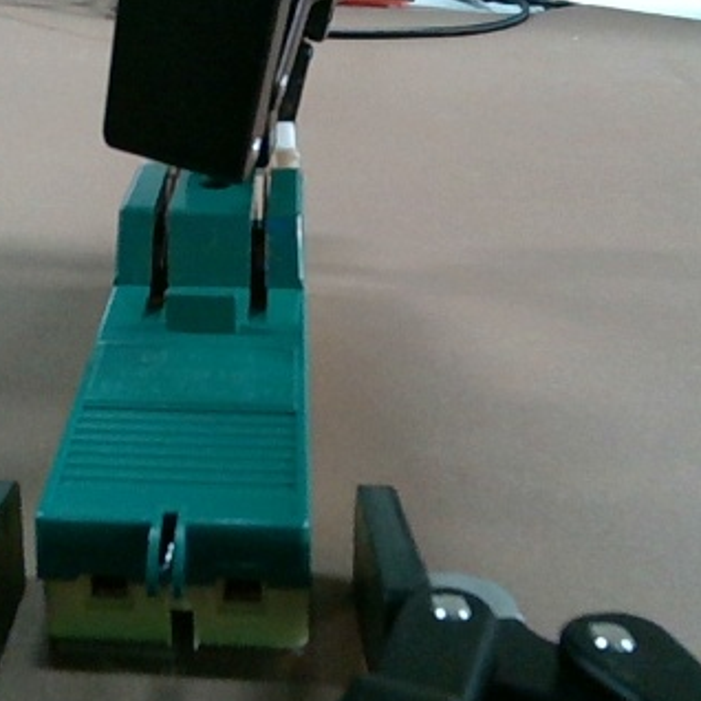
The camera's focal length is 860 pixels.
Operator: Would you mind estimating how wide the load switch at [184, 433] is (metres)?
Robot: About 0.043 m
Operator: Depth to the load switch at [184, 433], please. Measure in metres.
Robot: About 0.149 m
